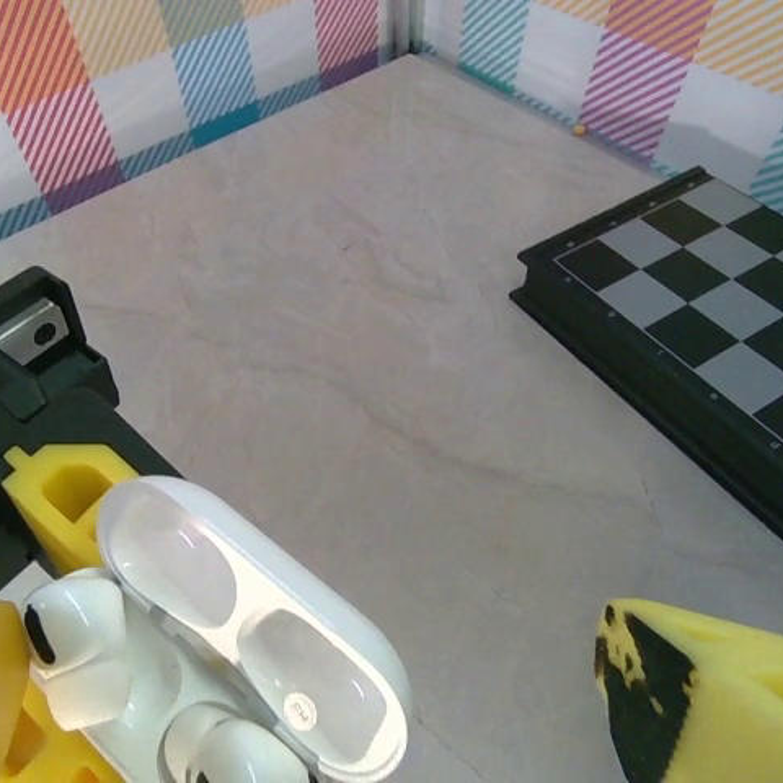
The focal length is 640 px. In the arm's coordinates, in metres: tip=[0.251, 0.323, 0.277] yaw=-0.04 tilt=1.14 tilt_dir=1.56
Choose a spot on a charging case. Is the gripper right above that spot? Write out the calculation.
Charging case: at (252, 628)
Going straight down, the gripper lands at: (310, 635)
Error right in the picture: about -0.009 m
Error up in the picture: about 0.003 m
Picture right, in the arm's axes = (cos(yaw), sin(yaw)) = (cos(-0.04), sin(-0.04)) = (0.999, -0.040)
Picture up, in the arm's axes = (-sin(yaw), cos(yaw)) = (0.040, 0.999)
Move = error right * picture right + error up * picture up = -0.009 * (0.999, -0.040) + 0.003 * (0.040, 0.999) = (-0.009, 0.003) m
Goal = tip + move = (0.251, 0.323) + (-0.009, 0.003) = (0.242, 0.326) m
Length of the move = sqrt((-0.009)^2 + 0.003^2) = 0.009 m
Lined up (within 0.02 m)? 0.009 < 0.02, so yes
